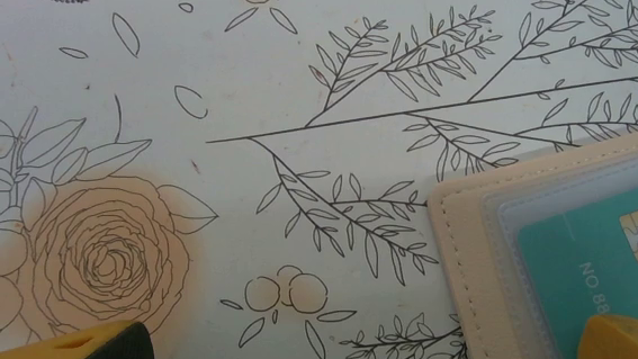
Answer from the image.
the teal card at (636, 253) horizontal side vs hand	right
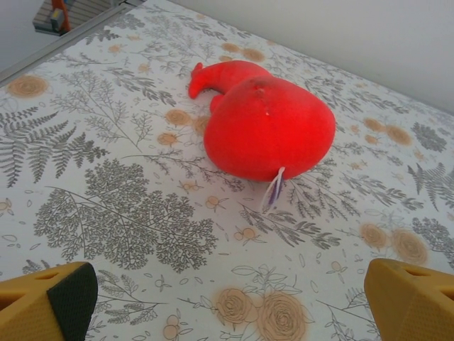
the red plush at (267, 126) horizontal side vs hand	right
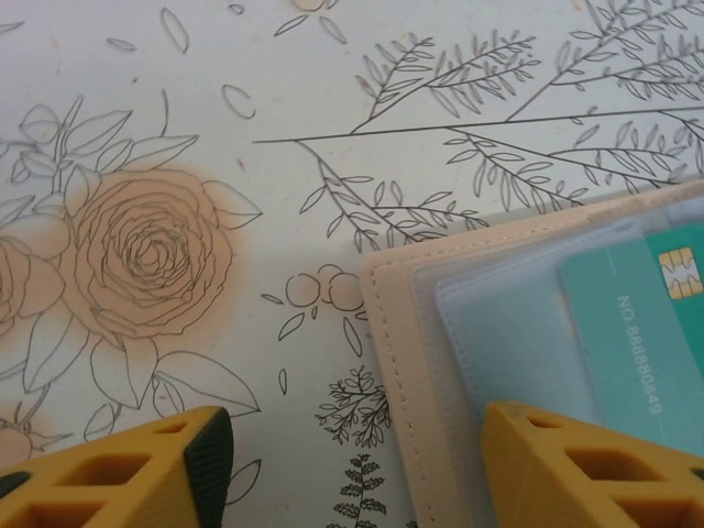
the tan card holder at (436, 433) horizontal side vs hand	right
